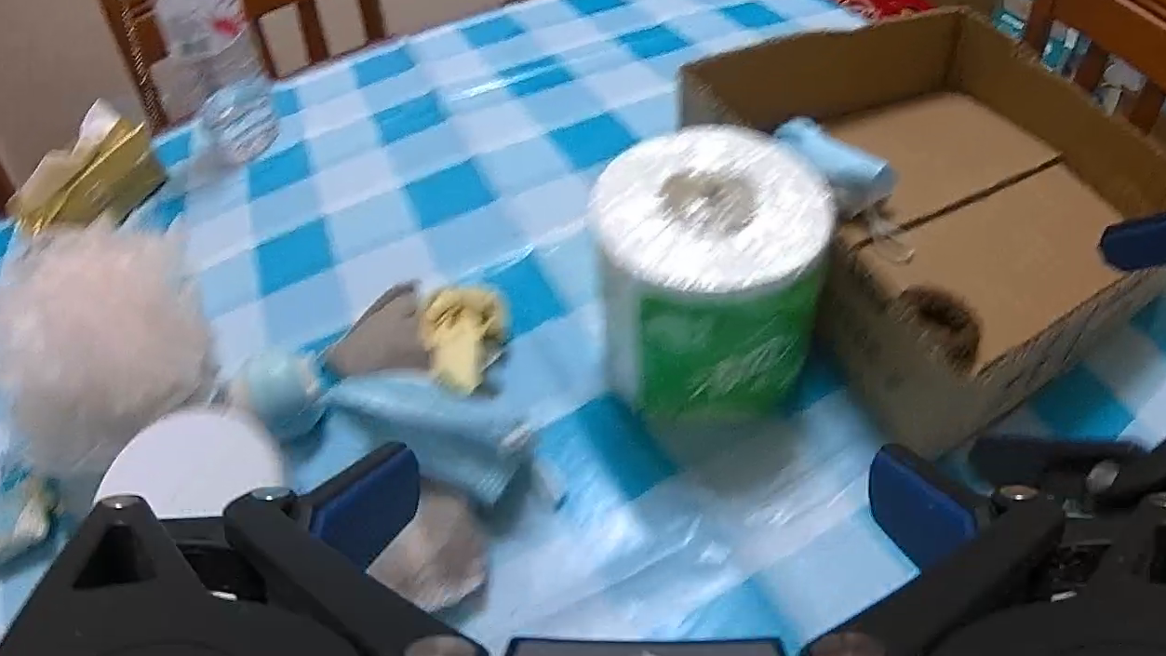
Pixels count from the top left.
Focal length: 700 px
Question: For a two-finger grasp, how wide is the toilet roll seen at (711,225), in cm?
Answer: 8.6

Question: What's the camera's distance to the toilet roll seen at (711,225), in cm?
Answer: 27.0

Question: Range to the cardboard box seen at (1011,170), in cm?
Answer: 42.2

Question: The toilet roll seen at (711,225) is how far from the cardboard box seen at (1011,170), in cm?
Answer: 27.6

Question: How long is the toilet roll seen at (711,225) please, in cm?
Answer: 12.9

